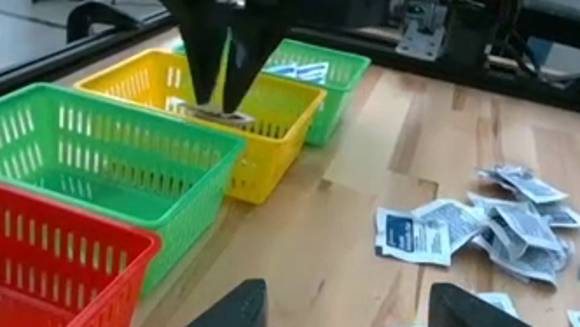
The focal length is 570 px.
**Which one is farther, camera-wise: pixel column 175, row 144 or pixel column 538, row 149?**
pixel column 538, row 149

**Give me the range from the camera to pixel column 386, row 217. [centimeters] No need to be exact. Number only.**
40

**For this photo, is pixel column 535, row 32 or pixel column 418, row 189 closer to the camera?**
pixel column 418, row 189

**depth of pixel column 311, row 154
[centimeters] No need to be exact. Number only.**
48

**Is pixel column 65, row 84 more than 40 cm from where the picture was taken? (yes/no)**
yes

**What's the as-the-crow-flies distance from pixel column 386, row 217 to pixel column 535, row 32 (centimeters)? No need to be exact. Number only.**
78

